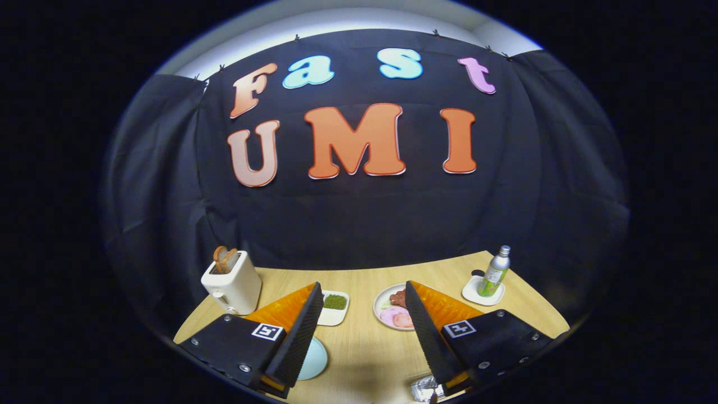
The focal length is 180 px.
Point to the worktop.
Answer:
(359, 348)

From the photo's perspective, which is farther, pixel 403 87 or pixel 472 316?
pixel 403 87

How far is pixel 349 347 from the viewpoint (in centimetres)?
32.6

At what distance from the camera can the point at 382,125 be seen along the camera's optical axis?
610mm

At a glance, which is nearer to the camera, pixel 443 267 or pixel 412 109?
pixel 412 109

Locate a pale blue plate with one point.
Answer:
(314,359)

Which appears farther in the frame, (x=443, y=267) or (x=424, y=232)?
(x=424, y=232)

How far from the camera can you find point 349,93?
1.874ft

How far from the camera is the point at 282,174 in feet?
2.307

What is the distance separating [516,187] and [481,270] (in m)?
0.495

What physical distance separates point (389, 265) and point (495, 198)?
616mm

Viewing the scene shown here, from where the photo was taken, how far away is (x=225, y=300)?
0.354 m

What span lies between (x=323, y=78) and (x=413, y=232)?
0.837 m

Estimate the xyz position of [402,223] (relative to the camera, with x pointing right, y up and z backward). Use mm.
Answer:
(161, -68, -747)

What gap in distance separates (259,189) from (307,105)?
1.542 ft

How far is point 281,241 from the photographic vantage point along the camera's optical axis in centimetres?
82.9

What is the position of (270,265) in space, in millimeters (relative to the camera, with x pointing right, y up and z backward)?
(-526, -362, -904)

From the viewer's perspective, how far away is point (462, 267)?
615mm

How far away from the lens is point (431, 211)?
72.3 cm
